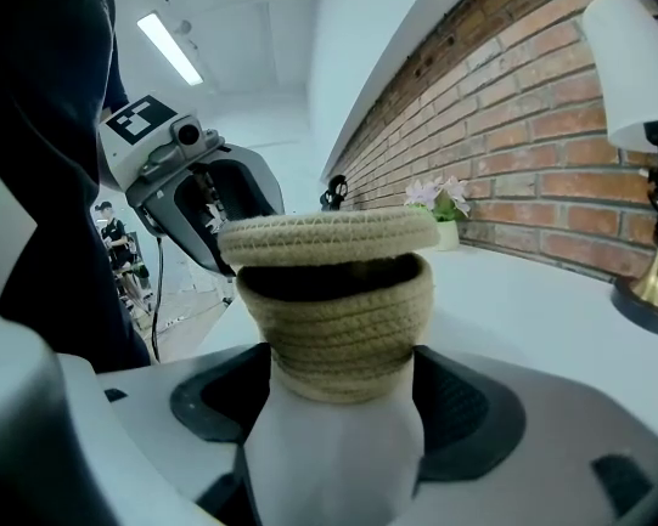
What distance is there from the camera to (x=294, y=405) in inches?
4.70

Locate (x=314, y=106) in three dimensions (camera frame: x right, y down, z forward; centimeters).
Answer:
(-20.0, -203.6, 193.9)

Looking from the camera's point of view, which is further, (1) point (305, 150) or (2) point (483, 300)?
(1) point (305, 150)

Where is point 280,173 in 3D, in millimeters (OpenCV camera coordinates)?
(-765, -1404, 2647)

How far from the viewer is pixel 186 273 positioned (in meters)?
2.886

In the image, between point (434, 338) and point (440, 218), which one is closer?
point (434, 338)

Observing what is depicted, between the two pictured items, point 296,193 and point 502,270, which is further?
point 296,193

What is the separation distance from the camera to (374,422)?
0.321ft

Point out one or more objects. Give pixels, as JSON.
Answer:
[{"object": "round beige woven-rope box", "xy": [337, 329]}]

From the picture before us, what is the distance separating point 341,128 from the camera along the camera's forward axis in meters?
1.065

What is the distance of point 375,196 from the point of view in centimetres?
112.8

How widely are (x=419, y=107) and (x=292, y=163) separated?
8.240ft

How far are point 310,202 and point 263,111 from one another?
5.846 feet

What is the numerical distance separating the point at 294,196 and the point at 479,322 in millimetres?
2877

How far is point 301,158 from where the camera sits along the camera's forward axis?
2643 millimetres

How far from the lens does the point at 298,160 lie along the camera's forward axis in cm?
264.4

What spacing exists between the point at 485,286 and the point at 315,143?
9.306ft

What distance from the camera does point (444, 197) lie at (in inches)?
15.99
